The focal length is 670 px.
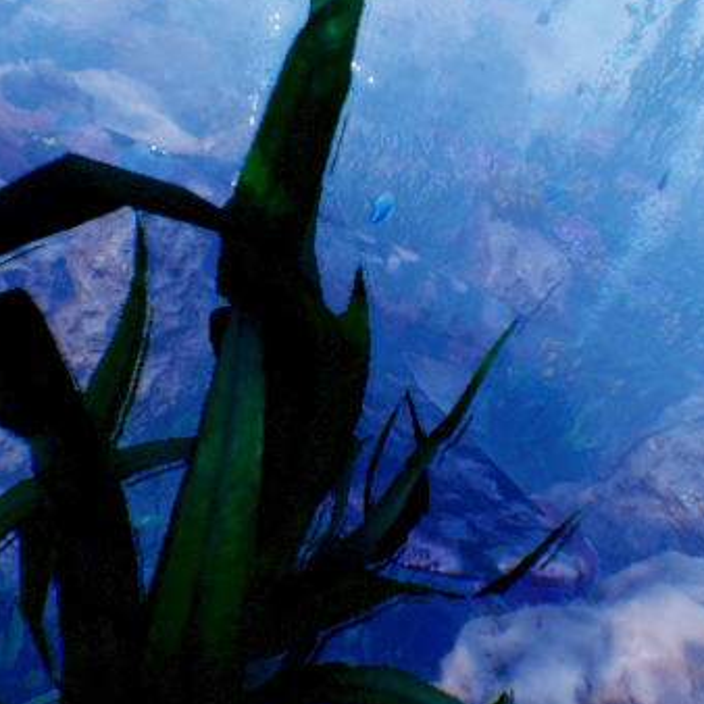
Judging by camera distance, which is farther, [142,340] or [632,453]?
[632,453]

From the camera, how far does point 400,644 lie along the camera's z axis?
6.63 metres

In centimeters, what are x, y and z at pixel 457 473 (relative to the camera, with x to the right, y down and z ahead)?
(94, 102, 593)

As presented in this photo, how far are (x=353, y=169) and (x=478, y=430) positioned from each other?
636 centimetres

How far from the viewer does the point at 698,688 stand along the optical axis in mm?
5409

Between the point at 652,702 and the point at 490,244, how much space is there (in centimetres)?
832

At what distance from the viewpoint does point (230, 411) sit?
40 cm

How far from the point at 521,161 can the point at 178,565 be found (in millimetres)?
16541

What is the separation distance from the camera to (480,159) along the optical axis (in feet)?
48.0

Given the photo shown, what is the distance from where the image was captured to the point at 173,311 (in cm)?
738

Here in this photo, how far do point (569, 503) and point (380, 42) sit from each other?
17444 millimetres

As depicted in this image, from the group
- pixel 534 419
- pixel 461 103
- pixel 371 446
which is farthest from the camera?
pixel 461 103

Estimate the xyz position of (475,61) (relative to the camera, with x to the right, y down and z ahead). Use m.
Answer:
(4.13, -9.67, 20.76)

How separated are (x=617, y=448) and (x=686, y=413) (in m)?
1.26

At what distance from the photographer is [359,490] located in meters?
5.19

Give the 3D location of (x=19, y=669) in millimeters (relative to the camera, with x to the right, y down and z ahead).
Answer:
(-2510, 2370, 5651)

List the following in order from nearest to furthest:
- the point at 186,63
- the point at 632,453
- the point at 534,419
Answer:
the point at 632,453 < the point at 534,419 < the point at 186,63

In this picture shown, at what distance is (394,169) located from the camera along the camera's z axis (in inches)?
587

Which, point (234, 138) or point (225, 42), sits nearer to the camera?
point (234, 138)

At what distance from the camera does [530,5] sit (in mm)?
27934

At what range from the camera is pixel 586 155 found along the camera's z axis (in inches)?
655

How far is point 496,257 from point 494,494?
23.9ft

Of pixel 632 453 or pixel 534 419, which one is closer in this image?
pixel 632 453
